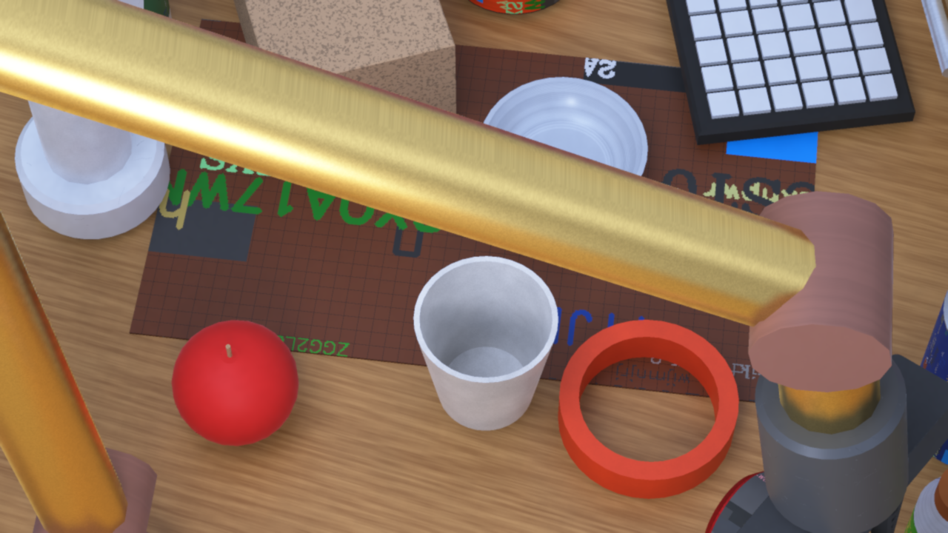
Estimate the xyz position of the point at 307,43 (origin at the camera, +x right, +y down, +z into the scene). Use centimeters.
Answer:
(-9.4, -12.6, 127.7)

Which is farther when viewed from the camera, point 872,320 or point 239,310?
point 239,310

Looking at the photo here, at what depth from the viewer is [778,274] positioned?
837 millimetres

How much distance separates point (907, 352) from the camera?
1.267 m

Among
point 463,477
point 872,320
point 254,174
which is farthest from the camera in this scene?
point 254,174

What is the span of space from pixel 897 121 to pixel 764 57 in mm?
87

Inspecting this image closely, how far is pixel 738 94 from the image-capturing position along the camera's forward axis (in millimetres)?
1337

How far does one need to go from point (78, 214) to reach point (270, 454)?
7.02 inches

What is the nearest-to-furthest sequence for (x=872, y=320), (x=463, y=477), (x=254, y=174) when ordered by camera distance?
(x=872, y=320)
(x=463, y=477)
(x=254, y=174)

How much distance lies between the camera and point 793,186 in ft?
4.332

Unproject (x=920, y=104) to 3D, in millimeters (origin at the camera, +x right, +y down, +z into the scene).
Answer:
(268, -97, 1351)

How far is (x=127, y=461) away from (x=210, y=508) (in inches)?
5.64

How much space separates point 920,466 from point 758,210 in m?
0.337

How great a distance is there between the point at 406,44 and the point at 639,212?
0.485m

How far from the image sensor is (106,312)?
4.202 ft

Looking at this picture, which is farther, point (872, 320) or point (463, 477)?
point (463, 477)

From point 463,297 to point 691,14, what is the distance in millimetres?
260

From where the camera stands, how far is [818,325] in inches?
32.75

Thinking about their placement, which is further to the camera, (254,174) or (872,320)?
(254,174)

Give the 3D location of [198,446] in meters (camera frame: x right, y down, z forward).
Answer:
(-0.151, 0.099, 1.238)

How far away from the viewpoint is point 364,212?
1.312 meters

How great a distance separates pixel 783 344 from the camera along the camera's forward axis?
847mm

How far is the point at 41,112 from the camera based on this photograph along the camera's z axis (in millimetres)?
1228
